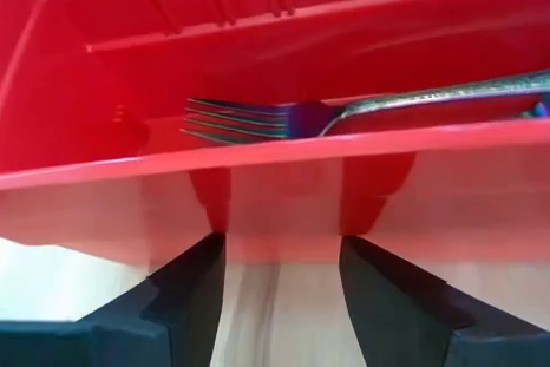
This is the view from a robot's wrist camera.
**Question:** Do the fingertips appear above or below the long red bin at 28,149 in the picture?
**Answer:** Below

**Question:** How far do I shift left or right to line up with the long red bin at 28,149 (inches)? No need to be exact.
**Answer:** Left: 3 inches

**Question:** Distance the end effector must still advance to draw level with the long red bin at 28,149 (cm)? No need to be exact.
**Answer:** 4 centimeters

